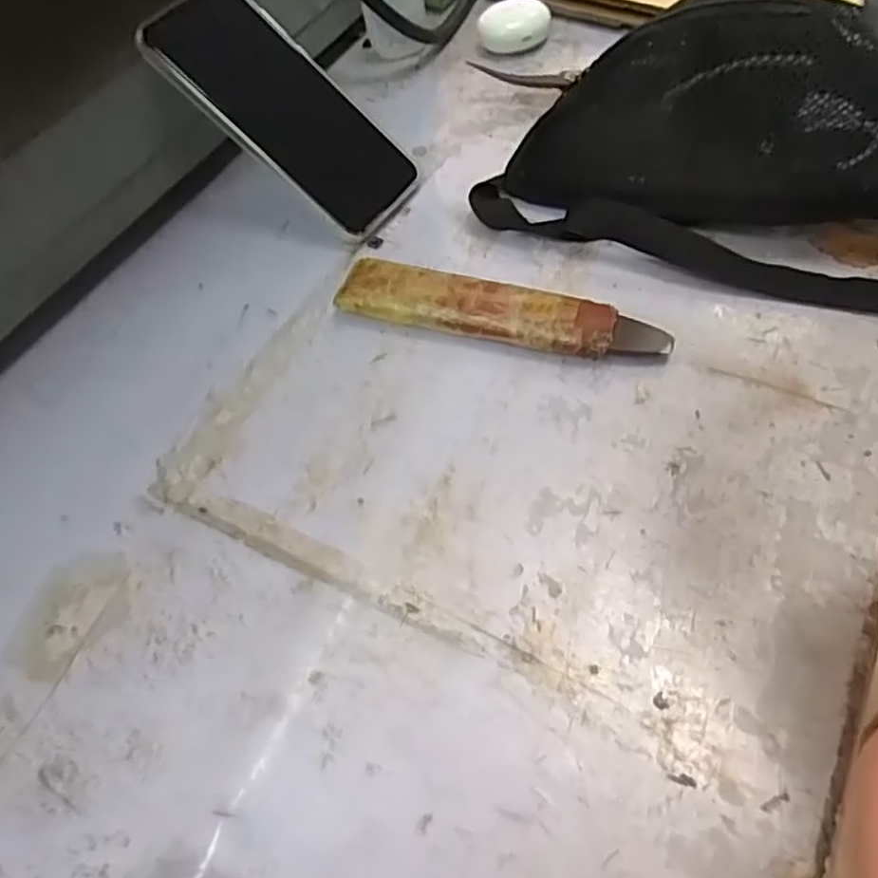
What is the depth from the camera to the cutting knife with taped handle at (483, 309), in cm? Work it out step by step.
Edge pixels: (342, 283), (674, 347)
Actual size across the line of sight: about 19.1 cm
Size in pixels = sqrt((674 - 342)^2 + (347 - 283)^2) = 338 px
Focal length: about 650 px
Depth = focal length * actual size / size in pixels = 650 * 19.1 / 338 = 36.7 cm
